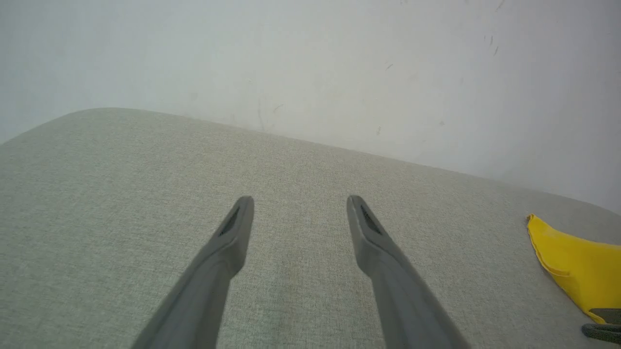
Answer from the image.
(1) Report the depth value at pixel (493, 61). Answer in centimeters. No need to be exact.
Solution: That's 44 centimeters.
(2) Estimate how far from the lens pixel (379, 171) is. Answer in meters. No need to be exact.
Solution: 0.33 meters or so.
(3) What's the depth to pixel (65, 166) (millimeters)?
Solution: That's 236 millimeters.
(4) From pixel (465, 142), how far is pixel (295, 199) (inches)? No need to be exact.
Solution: I'd say 19 inches.
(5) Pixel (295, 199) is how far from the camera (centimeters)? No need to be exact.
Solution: It's 25 centimeters away.
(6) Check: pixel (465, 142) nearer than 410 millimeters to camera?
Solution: nope
